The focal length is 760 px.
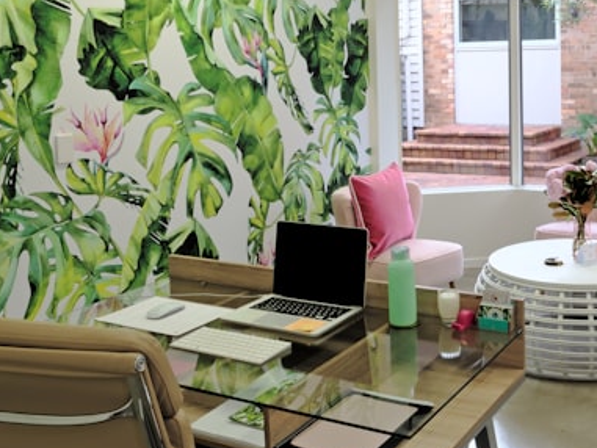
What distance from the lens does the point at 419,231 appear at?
18.2 ft

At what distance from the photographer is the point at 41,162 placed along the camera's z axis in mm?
3384

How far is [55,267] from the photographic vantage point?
11.5 feet

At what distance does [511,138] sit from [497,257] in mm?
1794

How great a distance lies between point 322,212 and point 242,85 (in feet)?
3.67

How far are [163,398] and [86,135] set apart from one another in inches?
85.1

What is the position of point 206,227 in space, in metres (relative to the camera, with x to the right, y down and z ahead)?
(-0.45, 0.00, 4.19)

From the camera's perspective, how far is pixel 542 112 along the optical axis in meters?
5.38

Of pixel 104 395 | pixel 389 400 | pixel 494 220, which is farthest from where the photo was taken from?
pixel 494 220

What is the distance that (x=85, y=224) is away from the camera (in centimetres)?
359

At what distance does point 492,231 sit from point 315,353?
360cm

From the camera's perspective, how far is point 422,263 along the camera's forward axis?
4.35 m

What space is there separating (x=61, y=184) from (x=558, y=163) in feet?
11.2

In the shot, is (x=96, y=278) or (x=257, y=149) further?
(x=257, y=149)

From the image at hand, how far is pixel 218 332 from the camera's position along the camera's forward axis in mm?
2358

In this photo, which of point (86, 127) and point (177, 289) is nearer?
point (177, 289)

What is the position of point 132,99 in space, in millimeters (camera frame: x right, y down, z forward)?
(-748, -594, 3716)

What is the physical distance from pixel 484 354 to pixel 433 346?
0.50 ft

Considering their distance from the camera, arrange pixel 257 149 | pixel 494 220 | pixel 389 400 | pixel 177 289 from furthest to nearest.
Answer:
1. pixel 494 220
2. pixel 257 149
3. pixel 177 289
4. pixel 389 400

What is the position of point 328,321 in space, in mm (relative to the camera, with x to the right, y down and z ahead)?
(100, 279, 2313)

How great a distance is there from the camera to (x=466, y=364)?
2068 millimetres

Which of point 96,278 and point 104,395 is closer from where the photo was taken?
point 104,395

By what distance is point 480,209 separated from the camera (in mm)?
5480
